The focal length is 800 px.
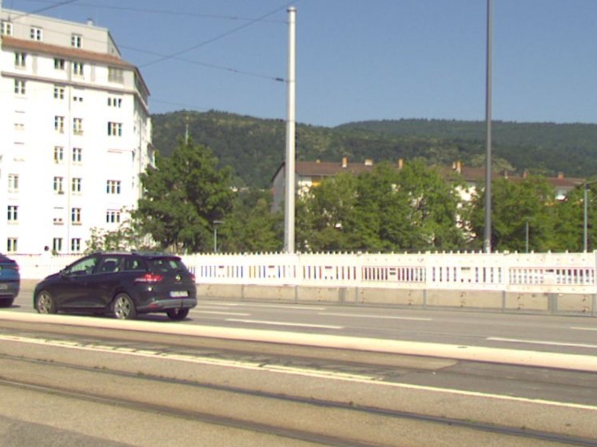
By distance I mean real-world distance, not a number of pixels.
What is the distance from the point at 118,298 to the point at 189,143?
45.8 m

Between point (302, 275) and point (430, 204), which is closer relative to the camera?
point (302, 275)

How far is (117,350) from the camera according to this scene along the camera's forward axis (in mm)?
10166

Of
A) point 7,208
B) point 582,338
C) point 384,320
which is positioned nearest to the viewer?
point 582,338

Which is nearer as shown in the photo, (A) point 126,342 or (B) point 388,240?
(A) point 126,342

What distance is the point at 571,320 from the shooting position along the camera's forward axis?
60.2 feet

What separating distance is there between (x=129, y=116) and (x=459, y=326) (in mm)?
66544

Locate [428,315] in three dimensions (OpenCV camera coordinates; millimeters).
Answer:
(3208, 2224, 20120)

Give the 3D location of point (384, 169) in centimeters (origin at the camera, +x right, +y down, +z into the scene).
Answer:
(818, -503, 7771)

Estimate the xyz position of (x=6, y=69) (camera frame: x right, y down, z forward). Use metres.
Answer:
(-26.37, -13.49, 70.11)

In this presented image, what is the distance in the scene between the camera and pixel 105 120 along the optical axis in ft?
252

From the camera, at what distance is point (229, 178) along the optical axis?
207 feet

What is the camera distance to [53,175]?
2873 inches

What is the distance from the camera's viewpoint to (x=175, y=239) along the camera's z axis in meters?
59.4

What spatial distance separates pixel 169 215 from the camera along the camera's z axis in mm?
57500

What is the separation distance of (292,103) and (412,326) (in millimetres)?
13288

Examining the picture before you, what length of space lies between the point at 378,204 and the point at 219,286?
4596 centimetres

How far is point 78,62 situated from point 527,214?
151 feet

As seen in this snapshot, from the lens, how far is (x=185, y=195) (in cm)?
6066

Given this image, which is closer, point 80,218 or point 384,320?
point 384,320

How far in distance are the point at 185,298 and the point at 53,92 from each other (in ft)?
204

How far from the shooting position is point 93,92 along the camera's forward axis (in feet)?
249

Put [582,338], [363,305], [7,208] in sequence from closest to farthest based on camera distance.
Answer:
1. [582,338]
2. [363,305]
3. [7,208]
